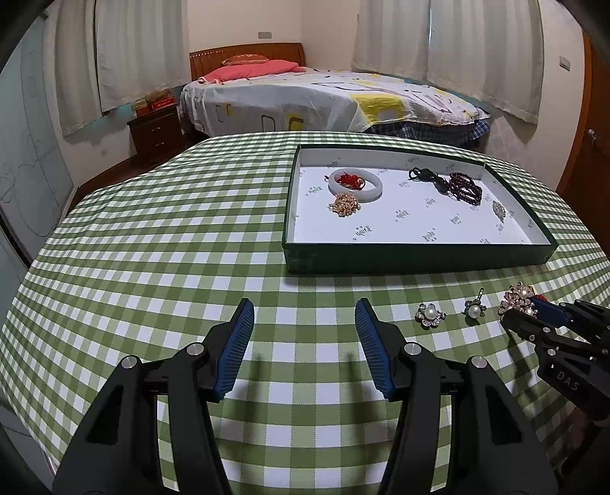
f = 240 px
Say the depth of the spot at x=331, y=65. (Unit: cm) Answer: roughly 204.2 centimetres
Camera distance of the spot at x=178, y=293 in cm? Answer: roughly 18.1 centimetres
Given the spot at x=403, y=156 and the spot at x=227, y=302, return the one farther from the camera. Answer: the spot at x=403, y=156
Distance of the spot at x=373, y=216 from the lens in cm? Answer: roughly 24.9 centimetres
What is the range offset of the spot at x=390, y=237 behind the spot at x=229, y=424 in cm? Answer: roughly 11.8 centimetres
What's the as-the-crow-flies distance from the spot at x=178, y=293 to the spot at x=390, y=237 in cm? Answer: roughly 20.7 centimetres
